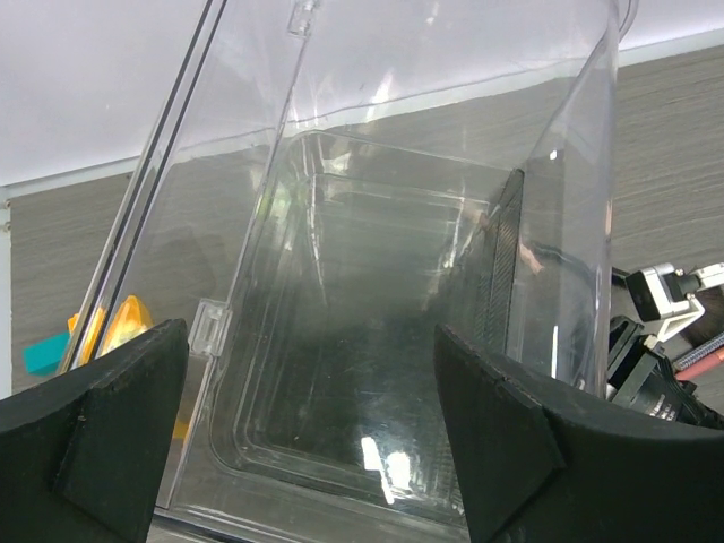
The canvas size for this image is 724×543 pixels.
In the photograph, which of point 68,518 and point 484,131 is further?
point 484,131

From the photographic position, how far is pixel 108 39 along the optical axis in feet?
1.317

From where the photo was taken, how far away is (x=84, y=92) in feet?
1.455

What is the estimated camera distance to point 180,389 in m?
0.138

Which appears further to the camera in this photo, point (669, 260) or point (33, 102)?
point (669, 260)

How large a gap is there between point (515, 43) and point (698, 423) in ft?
1.323

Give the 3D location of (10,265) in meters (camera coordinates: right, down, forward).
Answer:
(-0.372, -0.007, 0.482)

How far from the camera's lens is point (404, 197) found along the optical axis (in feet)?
1.713

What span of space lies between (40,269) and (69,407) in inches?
19.56

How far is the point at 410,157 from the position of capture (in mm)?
537

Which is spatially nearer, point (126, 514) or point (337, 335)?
point (126, 514)

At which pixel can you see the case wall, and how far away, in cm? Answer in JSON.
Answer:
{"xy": [347, 317], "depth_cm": 46.1}

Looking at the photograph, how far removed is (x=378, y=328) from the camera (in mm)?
458

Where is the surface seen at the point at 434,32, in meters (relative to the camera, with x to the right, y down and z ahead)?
(0.072, -0.240, 0.498)

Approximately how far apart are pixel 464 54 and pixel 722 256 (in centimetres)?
33.2

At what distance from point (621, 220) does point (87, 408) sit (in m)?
0.550

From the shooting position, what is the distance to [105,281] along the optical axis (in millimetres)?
157

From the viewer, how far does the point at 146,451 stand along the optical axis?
4.33 inches
